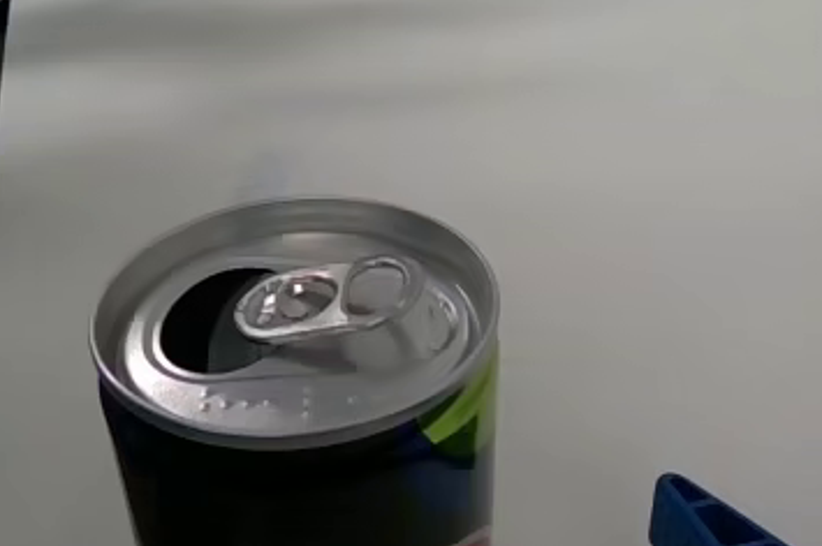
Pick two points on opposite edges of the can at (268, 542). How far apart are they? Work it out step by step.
Physical size: about 4.7 cm
Edges: (137, 542), (489, 542)
Size in pixels = 489 - 137 = 352 px
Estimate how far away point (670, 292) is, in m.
0.282
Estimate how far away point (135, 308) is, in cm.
12.1
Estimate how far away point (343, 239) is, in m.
0.129
